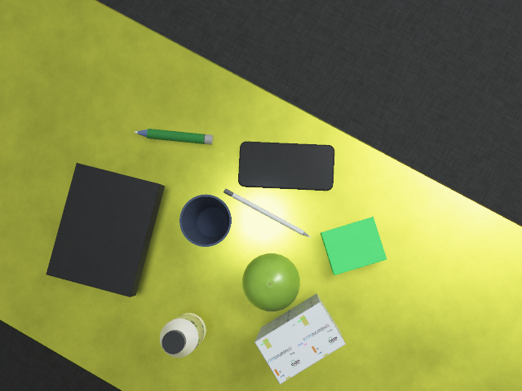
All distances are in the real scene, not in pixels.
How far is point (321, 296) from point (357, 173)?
19.0 cm

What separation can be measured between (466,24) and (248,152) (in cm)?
109.1

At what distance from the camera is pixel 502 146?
1837mm

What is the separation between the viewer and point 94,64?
1061 mm

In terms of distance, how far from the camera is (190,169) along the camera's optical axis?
1041mm

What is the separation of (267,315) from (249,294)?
7.6 centimetres

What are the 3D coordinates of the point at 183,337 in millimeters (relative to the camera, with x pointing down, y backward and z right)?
(186, -899, -102)

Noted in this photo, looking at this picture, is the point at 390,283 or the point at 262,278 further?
the point at 390,283

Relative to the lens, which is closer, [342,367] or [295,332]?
[295,332]

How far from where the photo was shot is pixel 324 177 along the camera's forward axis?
1.021 metres

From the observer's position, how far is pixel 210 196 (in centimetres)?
95.7

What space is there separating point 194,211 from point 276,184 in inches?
5.02

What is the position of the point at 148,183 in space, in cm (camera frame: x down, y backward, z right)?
(-1.7, -100.6, -16.5)

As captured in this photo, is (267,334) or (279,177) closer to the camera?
(267,334)

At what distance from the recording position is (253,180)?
1.027 metres

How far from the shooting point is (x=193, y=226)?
3.313ft

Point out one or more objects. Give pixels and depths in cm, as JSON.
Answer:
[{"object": "marker", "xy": [176, 136], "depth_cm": 103.1}]

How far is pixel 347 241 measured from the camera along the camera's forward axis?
985 mm
